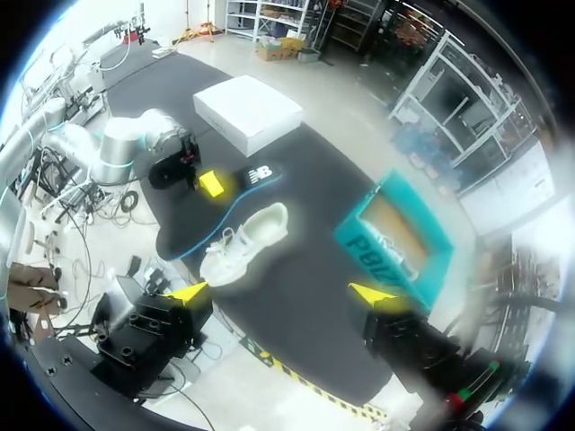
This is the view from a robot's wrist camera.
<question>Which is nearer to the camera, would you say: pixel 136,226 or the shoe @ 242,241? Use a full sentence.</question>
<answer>Out of pixel 136,226 and the shoe @ 242,241, closest to the camera is the shoe @ 242,241.</answer>
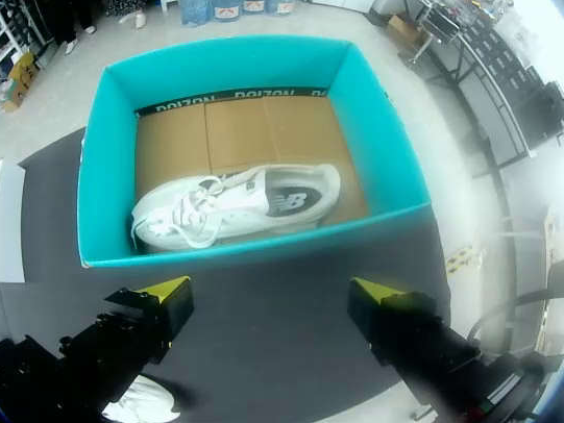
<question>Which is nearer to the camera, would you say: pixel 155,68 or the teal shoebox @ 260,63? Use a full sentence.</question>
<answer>Out of pixel 155,68 and the teal shoebox @ 260,63, closest to the camera is pixel 155,68.</answer>
